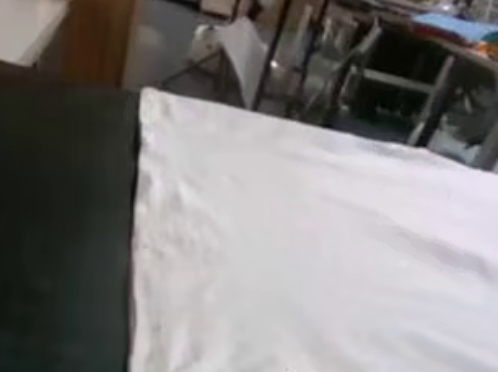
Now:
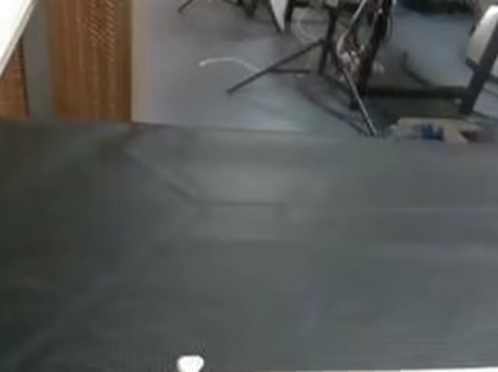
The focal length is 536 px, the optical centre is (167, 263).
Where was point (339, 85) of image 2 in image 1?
hidden
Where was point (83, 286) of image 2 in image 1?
[93, 143]
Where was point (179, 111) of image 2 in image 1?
hidden
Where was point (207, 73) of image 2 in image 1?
hidden
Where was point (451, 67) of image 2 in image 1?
hidden
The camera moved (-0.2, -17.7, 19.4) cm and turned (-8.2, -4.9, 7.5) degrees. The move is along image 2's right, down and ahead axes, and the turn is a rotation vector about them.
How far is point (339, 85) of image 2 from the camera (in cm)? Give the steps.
Same point in image 1: hidden, so can't triangulate
Estimated depth ≈ 230.2 cm
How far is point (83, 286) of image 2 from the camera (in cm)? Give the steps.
Same point in image 1: (93, 143)
Lens distortion: small
Without the rotation = (93, 143) rotated by (8.2, 4.9, -7.5) degrees = (116, 69)
Parallax in y = 69 − 286 = -217 px
Pixels from centre = 69 − 263 = -194 px
Depth = (focal length × move down − pixels from centre × move ahead) ÷ parallax = (536 × (-17.7) − (-194) × 19.4) ÷ (-217) = (-9487.2 − (-3763.6)) ÷ (-217) = -5723.6 ÷ (-217) = 26.4 cm
